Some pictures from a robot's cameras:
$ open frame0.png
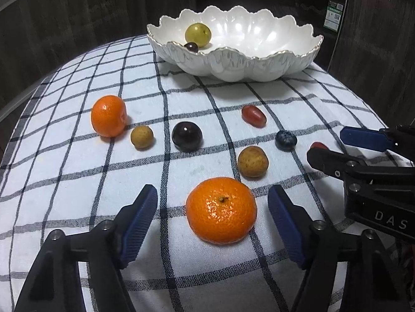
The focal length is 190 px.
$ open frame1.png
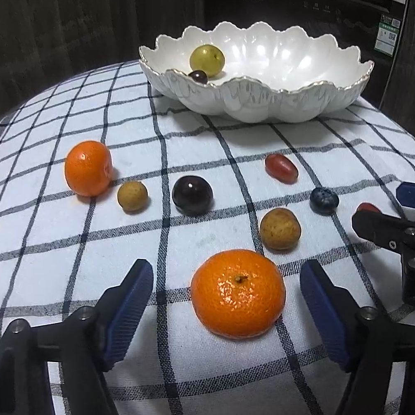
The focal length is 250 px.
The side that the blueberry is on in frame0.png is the right.
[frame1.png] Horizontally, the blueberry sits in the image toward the right.
